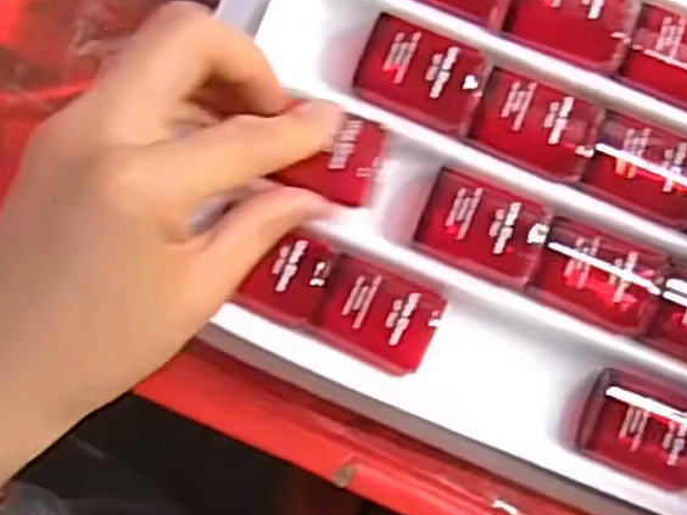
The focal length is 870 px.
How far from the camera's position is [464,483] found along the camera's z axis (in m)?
0.33

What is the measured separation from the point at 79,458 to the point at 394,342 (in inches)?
25.20

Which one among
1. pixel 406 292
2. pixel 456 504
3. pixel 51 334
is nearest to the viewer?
pixel 51 334

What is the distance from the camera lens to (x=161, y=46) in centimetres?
24.1

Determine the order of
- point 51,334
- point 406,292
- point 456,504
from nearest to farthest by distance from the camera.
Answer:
point 51,334
point 406,292
point 456,504

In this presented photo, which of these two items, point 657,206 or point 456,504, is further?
point 456,504

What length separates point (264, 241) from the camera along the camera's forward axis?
27.6 centimetres

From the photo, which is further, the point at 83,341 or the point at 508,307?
the point at 508,307

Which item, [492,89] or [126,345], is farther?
[492,89]

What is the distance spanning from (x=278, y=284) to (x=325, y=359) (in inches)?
1.26

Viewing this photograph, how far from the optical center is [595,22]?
292 millimetres

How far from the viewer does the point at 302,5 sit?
0.31 metres

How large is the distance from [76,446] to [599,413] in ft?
2.19

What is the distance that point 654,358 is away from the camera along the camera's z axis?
0.947 ft

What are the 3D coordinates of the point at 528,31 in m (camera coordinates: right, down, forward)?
(0.064, -0.078, 0.298)

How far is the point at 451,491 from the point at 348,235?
4.29 inches

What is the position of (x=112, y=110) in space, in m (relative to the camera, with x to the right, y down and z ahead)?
(-0.060, -0.039, 0.234)

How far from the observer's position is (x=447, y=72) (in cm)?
29.3

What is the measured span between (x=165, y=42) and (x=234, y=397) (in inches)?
5.44

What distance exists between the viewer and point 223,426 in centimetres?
31.9

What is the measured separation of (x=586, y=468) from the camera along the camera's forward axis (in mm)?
297

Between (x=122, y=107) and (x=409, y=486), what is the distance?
17.6 cm

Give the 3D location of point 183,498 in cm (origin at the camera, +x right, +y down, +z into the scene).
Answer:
(-16.5, 25.1, 91.0)
